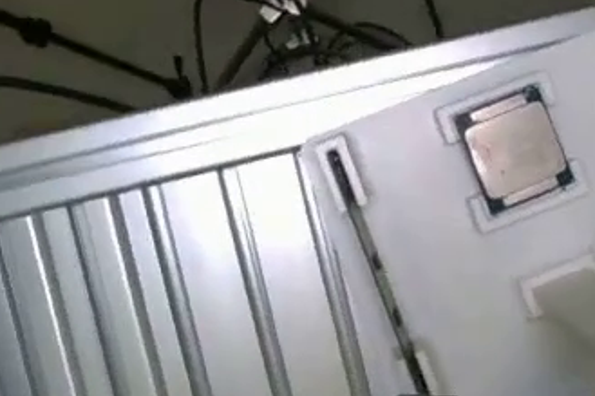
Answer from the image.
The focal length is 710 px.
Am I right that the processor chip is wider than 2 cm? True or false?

true

